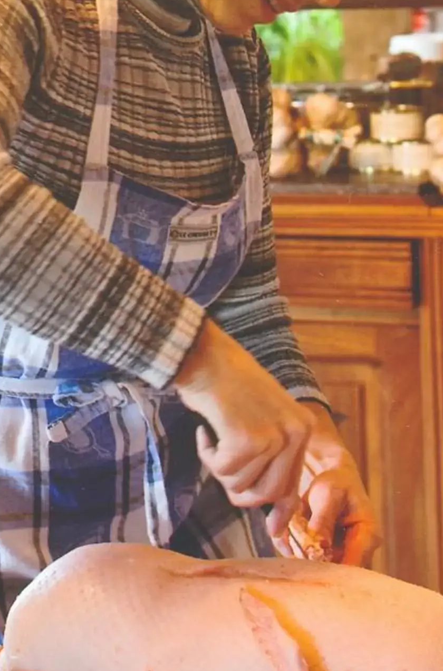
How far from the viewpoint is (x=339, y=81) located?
2625mm

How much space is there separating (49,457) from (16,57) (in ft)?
1.34

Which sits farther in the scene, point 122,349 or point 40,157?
point 40,157

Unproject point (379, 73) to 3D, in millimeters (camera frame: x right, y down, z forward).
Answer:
(255, -423, 2578)

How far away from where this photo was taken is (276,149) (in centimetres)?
242

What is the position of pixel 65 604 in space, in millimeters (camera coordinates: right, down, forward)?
(-111, 192, 1138)

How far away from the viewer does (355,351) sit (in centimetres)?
229

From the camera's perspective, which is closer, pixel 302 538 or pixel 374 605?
pixel 374 605

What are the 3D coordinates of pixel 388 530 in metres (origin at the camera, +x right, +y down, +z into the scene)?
(0.24, 0.29, 2.32)

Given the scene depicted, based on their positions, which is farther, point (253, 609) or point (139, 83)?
point (139, 83)

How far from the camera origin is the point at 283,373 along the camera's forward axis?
1454mm

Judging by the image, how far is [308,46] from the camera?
2.64m

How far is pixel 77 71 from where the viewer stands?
1306 millimetres

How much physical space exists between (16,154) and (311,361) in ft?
3.54

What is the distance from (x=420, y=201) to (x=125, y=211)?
0.90 m

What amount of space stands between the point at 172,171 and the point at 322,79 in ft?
4.24

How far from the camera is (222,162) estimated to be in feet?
4.74

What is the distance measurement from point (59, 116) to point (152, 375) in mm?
344

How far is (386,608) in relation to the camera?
3.62 ft

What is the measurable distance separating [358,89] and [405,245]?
0.41 metres

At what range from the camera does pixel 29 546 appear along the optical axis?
56.6 inches

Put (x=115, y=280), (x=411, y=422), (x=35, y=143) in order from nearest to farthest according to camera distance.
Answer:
(x=115, y=280)
(x=35, y=143)
(x=411, y=422)

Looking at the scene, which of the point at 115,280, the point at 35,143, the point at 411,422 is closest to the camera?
the point at 115,280
